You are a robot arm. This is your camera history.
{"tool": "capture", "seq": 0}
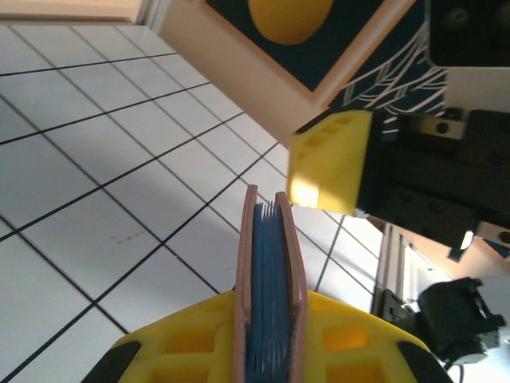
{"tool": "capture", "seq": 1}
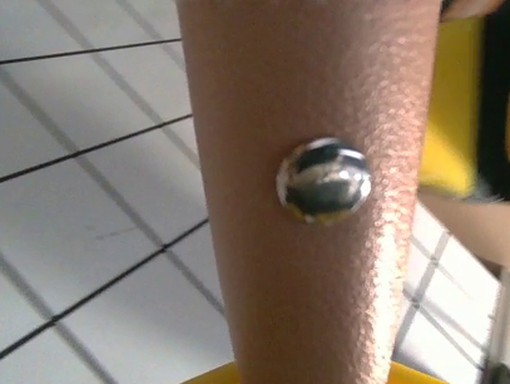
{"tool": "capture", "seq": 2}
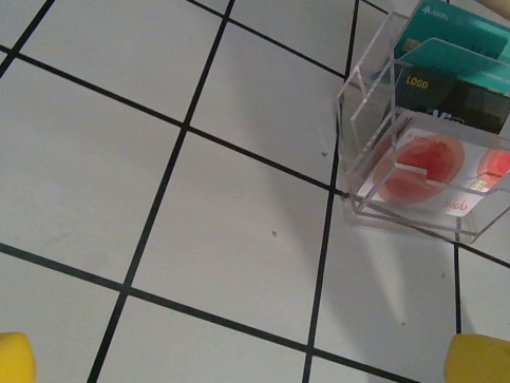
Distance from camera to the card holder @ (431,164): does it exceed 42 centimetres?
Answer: No
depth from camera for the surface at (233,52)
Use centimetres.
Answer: 28.2
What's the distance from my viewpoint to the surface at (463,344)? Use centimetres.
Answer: 9.1
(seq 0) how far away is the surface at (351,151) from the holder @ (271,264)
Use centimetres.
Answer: 9.6
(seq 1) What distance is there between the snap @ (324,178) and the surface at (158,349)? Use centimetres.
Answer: 31.3
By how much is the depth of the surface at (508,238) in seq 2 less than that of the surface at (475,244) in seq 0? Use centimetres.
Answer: 34.6
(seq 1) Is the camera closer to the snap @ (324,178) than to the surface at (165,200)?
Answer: Yes
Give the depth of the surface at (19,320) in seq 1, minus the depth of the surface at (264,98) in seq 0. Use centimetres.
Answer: -42.2
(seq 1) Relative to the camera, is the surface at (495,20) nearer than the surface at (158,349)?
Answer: Yes
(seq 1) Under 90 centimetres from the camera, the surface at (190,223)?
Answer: Yes
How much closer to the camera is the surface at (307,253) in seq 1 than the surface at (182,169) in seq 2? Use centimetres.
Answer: 19.2
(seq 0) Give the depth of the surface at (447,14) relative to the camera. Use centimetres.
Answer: 12.9
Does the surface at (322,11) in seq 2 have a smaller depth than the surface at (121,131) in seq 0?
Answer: Yes
